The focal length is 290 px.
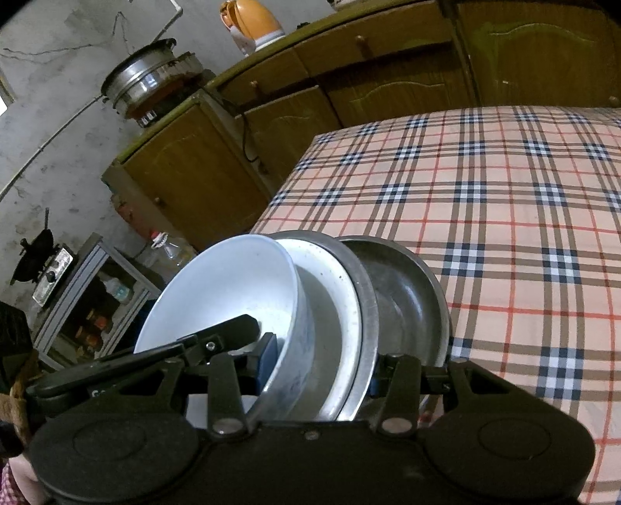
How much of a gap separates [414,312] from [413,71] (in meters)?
0.60

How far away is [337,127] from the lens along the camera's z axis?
758 mm

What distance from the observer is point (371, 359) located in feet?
0.34

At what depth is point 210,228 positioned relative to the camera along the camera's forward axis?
45.62 inches

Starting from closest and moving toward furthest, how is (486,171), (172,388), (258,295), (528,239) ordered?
(172,388) < (258,295) < (528,239) < (486,171)

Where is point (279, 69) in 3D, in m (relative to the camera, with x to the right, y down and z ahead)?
(-0.089, -0.556, 0.652)

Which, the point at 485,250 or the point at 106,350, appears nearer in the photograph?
the point at 485,250

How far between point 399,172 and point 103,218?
6.335 ft

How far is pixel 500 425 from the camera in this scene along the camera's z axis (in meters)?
0.05

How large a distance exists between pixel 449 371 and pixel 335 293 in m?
0.06

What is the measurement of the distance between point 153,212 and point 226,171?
39.0 cm

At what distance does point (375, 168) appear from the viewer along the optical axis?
0.41 meters

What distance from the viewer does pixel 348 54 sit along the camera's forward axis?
53.4 centimetres

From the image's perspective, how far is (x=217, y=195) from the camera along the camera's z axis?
1.07 meters

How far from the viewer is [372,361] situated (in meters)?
0.10

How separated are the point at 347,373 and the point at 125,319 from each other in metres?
1.46

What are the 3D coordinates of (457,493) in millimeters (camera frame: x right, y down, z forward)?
(26, 39, 35)

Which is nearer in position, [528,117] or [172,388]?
[172,388]

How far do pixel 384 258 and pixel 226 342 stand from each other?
6.81 inches

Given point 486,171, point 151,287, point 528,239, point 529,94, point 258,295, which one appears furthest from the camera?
point 151,287

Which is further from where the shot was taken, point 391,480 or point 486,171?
point 486,171

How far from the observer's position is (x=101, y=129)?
141.4cm

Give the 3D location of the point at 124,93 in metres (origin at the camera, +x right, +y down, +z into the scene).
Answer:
(-0.684, -0.656, 0.741)
